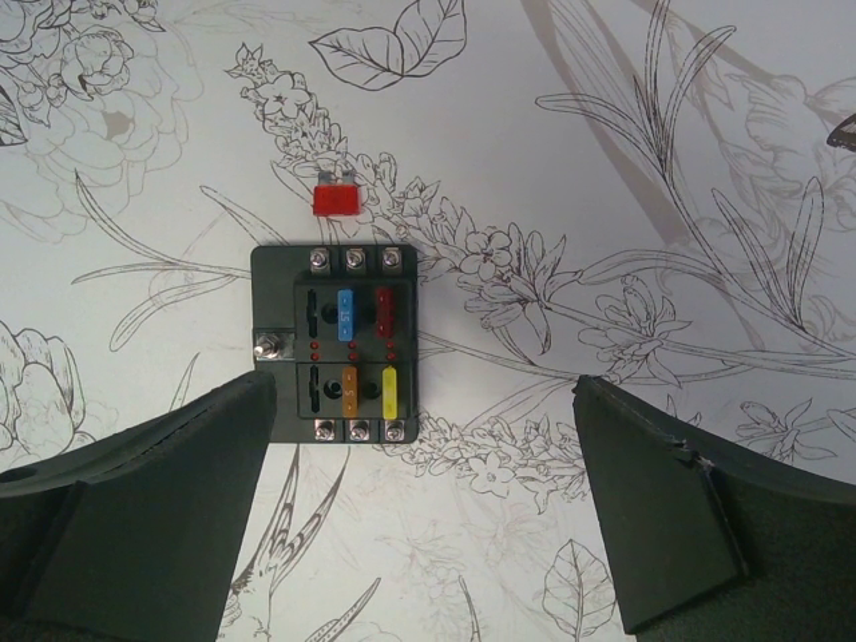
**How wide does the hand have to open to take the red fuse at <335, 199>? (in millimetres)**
19

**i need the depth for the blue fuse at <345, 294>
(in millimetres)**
196

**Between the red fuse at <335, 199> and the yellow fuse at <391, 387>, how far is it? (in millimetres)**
83

